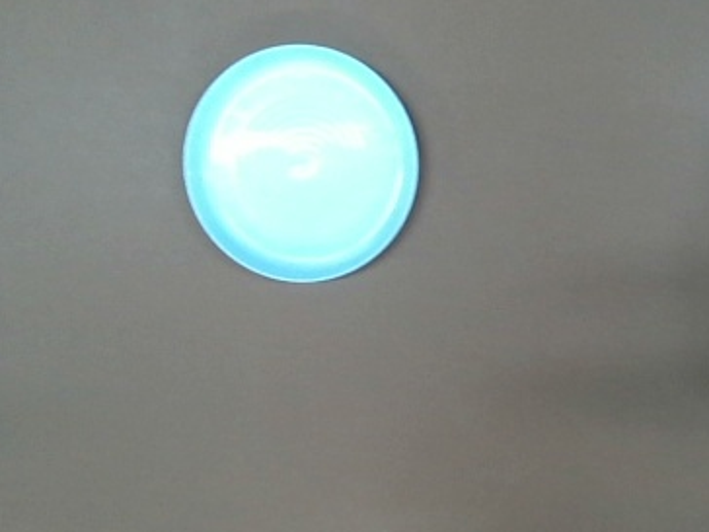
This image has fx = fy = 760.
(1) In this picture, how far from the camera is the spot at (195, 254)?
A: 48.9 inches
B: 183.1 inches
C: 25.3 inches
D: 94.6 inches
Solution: C: 25.3 inches
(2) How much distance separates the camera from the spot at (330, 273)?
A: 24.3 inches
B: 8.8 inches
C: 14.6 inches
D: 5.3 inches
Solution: A: 24.3 inches
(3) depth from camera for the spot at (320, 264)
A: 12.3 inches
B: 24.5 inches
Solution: B: 24.5 inches
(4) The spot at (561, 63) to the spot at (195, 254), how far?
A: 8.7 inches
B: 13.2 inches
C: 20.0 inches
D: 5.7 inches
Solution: B: 13.2 inches
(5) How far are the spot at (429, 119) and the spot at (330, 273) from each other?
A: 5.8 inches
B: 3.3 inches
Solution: A: 5.8 inches
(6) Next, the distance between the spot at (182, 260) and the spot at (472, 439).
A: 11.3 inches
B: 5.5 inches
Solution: A: 11.3 inches
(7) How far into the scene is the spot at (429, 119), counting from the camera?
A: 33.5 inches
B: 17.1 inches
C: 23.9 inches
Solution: C: 23.9 inches
